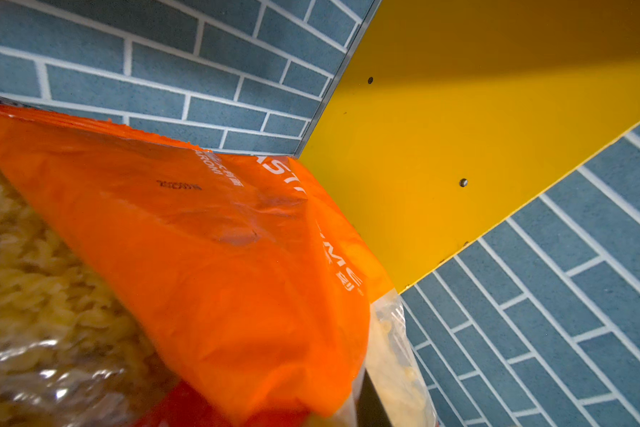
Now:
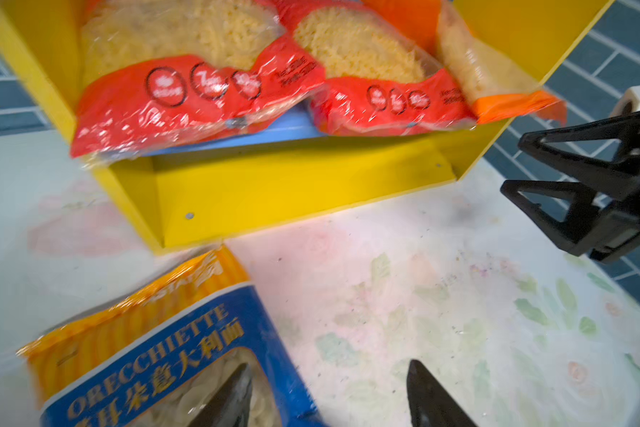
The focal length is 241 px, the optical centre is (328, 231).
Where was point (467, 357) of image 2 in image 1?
out of view
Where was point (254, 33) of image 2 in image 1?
out of view
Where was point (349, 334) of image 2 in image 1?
out of view
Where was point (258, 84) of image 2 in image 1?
out of view
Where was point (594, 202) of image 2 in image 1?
out of view
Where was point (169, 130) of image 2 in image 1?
out of view
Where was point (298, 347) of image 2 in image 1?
out of view
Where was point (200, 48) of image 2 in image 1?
out of view
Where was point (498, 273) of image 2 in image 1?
out of view
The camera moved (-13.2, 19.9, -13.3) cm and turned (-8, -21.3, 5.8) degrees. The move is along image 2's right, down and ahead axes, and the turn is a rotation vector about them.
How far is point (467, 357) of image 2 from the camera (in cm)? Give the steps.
In image 1: out of view, so can't triangulate
Depth by eye ≈ 29.1 cm
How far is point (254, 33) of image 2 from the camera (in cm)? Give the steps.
In image 1: out of view, so can't triangulate
Depth by eye ≈ 20.0 cm
